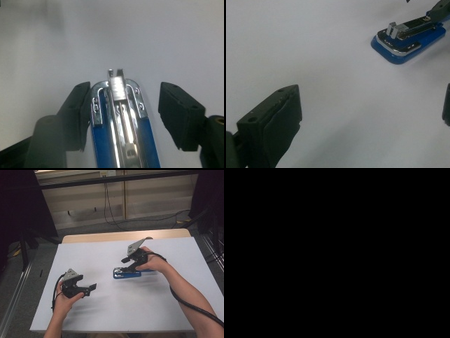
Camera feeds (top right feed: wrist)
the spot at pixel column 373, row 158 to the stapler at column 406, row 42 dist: 0.156 m
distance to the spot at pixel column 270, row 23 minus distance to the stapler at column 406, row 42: 0.037 m
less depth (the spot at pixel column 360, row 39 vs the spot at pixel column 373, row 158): The spot at pixel column 373, row 158
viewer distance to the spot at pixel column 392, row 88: 0.184 m
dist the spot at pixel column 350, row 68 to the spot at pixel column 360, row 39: 0.062 m
